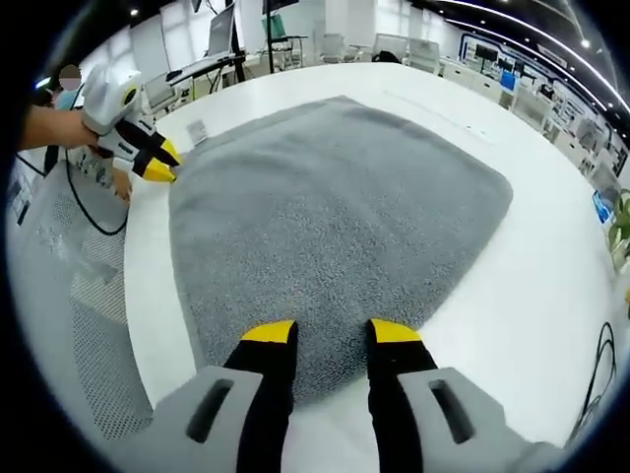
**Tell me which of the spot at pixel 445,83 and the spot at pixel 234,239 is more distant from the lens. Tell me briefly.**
Farther: the spot at pixel 445,83

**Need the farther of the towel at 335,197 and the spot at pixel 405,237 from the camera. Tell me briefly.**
The towel at 335,197 is further.

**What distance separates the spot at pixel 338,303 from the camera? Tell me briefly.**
About 5.3 inches from the camera.

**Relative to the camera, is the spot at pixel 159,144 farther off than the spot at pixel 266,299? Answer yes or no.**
Yes.

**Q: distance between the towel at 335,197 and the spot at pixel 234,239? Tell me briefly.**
It comes to 3.9 inches.

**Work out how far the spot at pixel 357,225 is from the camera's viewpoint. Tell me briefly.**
Maybe 6.8 inches.

